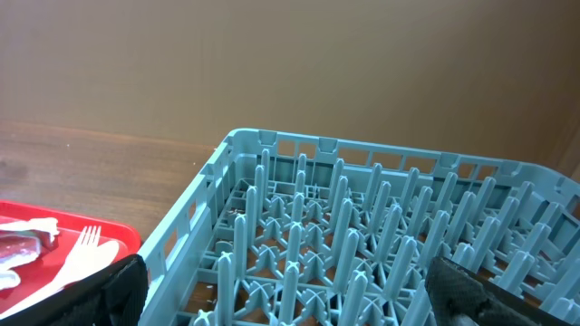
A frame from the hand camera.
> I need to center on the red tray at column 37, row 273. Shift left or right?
left
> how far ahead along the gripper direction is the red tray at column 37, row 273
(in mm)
152 millimeters
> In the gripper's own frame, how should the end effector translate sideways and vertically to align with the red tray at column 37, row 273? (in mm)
left by 258 millimeters, down by 157 millimeters
